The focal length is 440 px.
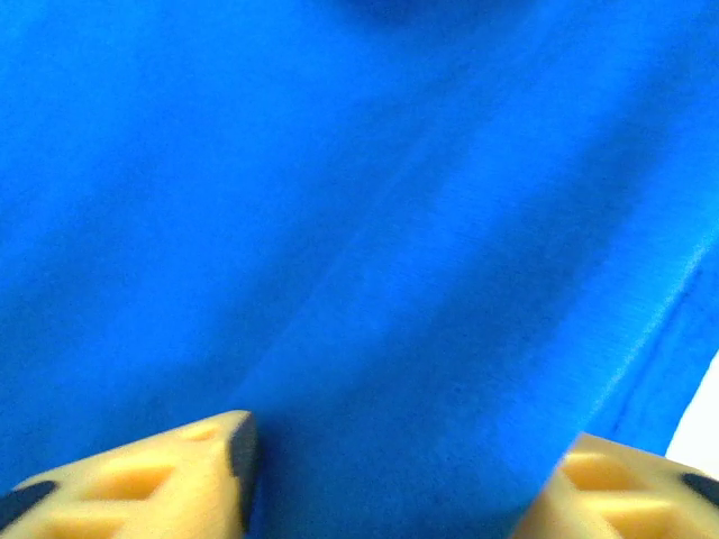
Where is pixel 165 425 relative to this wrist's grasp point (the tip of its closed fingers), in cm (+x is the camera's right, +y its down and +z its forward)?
(-5.8, 1.0, 3.3)

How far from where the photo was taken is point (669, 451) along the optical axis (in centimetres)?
14.4

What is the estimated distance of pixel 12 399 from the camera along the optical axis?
0.413 ft

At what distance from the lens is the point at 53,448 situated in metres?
0.123

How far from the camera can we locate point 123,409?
127mm

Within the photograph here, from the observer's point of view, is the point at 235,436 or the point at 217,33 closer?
the point at 235,436

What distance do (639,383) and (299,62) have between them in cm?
16.4

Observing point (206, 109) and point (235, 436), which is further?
point (206, 109)

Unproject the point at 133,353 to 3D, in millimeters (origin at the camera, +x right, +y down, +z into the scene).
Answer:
(-68, 25, 131)

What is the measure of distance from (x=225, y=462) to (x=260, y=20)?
6.21 inches

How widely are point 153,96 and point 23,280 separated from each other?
0.074 m

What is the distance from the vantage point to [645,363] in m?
0.147

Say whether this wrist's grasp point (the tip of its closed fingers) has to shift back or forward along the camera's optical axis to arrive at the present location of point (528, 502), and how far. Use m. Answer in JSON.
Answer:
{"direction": "back", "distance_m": 0.028}

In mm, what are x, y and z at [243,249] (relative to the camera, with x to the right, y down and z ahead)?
(-38, -6, 143)

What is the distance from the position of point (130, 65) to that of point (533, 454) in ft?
0.571

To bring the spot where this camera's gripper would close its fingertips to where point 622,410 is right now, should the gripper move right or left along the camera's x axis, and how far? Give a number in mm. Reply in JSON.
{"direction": "right", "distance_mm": 84}

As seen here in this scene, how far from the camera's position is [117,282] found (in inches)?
5.39

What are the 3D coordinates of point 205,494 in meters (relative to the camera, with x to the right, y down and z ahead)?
(-0.023, 0.034, 0.066)

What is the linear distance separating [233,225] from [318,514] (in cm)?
9.4

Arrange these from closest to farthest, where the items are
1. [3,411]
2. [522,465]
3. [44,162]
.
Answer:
[522,465]
[3,411]
[44,162]

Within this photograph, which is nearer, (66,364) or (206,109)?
(66,364)

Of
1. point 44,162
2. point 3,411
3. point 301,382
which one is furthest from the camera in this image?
point 44,162

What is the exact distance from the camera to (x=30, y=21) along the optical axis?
0.159 meters

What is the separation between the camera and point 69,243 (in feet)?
0.456

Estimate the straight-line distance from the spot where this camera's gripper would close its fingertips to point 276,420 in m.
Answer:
0.020

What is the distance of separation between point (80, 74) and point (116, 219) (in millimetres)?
58

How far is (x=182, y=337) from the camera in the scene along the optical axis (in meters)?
0.134
